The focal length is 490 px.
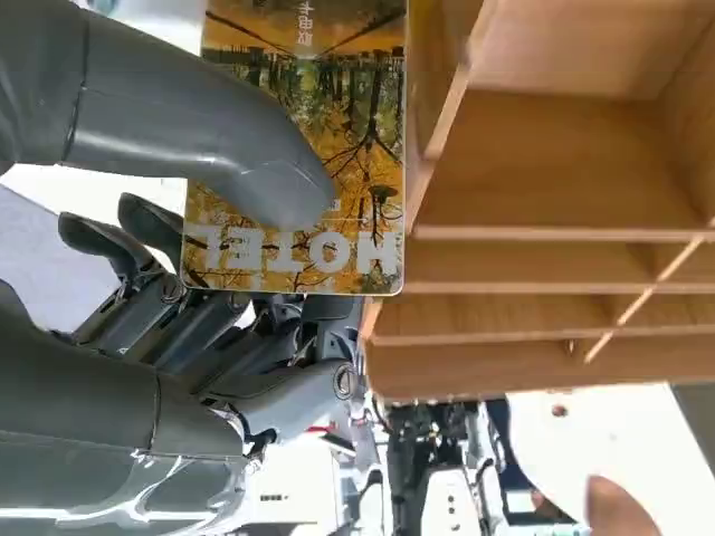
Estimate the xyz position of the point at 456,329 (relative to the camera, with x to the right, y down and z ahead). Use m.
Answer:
(0.047, 0.030, 0.237)

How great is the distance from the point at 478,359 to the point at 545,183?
0.353 ft

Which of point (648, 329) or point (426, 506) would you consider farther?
point (426, 506)

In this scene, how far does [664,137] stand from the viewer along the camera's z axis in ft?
0.685

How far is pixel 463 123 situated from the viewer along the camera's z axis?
0.202 m

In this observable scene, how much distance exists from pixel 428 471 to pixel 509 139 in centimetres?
203.0

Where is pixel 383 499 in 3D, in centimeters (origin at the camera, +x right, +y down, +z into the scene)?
(10.2, 93.1, 194.3)

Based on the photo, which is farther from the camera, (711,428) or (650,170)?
(711,428)

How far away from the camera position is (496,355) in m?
0.267

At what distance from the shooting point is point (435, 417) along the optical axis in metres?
2.140

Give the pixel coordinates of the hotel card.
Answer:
(356, 168)

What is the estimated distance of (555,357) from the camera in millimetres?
270

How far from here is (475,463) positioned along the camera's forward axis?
216.3cm

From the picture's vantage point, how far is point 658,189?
198 millimetres

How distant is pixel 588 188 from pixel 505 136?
0.038m

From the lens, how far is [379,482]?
195.1 cm

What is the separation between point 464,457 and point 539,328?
6.866 feet
